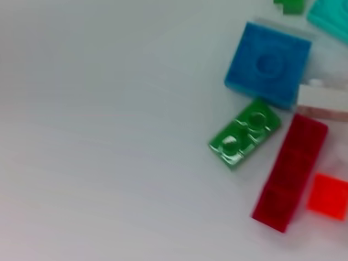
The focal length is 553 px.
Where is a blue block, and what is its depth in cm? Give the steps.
Location: (267, 63)
Edge pixels: (234, 52), (302, 77)
Size in the image = sqrt((302 - 234)^2 + (77 - 52)^2) = 72 px
Actual size: about 3.2 cm
Distance from the camera = focal length * actual size / size in the image = 553 * 3.2 / 72 = 24.6 cm
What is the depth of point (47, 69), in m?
0.27
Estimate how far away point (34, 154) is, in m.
0.26
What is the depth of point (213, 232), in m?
0.23
